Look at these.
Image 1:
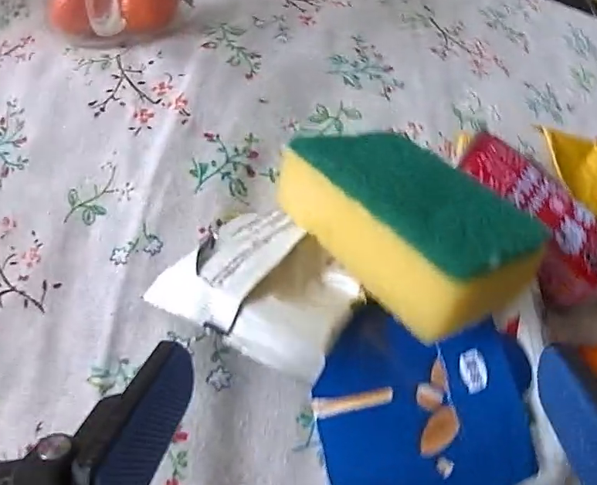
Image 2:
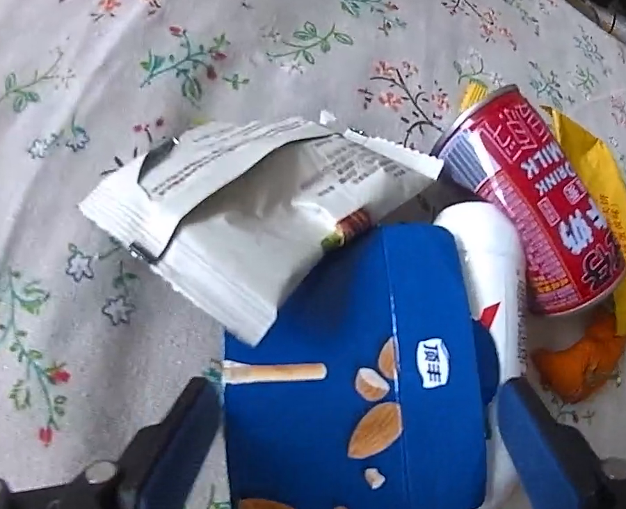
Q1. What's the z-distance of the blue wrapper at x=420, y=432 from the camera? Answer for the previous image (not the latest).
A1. 14.8cm

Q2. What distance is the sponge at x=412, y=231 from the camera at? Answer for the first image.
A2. 13.2cm

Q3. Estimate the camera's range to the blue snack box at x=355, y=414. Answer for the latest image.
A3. 10.7cm

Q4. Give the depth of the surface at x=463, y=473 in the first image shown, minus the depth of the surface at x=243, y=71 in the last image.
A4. -2.4cm

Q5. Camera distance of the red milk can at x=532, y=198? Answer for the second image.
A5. 13.0cm

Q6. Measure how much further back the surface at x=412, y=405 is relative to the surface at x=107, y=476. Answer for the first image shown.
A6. 8.1cm

